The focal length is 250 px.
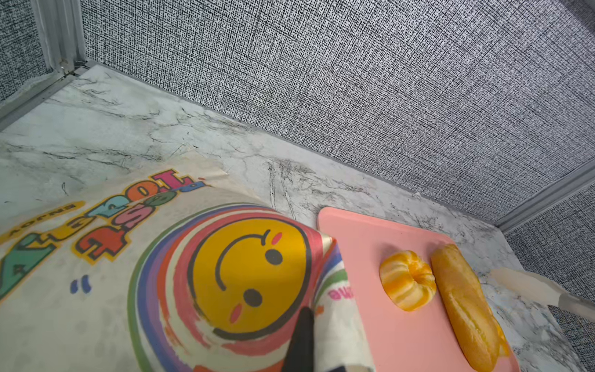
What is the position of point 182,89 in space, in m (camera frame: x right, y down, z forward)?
(-0.232, -0.184, 0.513)

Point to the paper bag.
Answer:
(101, 279)

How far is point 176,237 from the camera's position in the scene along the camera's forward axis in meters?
0.14

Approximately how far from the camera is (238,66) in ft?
1.60

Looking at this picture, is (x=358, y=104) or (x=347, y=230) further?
(x=358, y=104)

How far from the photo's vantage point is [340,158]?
2.050 feet

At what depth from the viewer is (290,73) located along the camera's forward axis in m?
0.49

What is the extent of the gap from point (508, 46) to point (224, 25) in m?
0.54

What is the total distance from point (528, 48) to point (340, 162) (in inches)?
16.90

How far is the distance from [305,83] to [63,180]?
40.7cm

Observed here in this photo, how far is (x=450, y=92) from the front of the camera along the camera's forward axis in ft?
1.69

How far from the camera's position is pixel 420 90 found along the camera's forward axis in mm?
512

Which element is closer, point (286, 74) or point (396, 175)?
point (286, 74)

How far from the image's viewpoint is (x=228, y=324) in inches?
4.28

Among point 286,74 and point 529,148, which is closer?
point 286,74

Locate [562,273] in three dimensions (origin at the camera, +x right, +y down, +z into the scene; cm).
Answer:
(72.9, 22.5, 63.6)

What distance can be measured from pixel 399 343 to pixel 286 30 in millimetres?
523

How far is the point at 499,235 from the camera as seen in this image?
718mm
